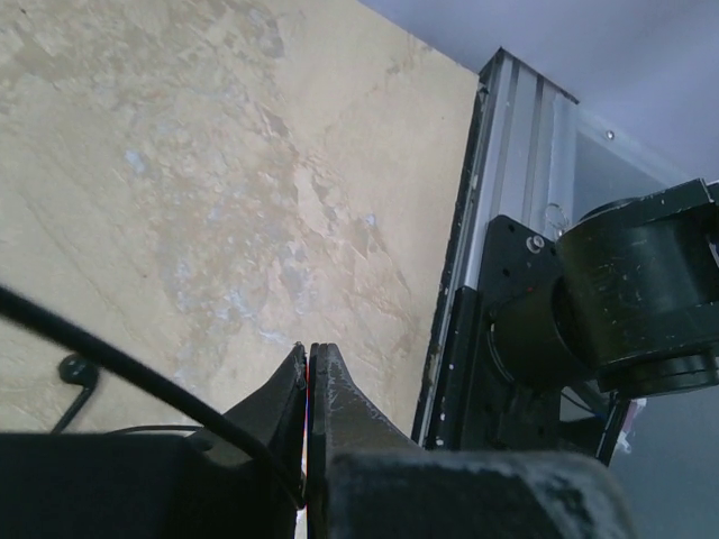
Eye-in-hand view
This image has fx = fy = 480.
please estimate depth for the point at (136, 221)
A: 148 mm
B: 259 mm
B
Which one's nearer, the point at (358, 46) or the point at (82, 151)?
A: the point at (358, 46)
B: the point at (82, 151)
B
camera to the point at (413, 121) longer than camera to the point at (643, 515)?
A: No
B: Yes
B
From where this photo was taken, how far away is the point at (382, 222)?
A: 333 mm
B: 715 mm
C: 1536 mm
A
How far back from the lens is the point at (393, 129)?
A: 233 mm
B: 375 mm
B
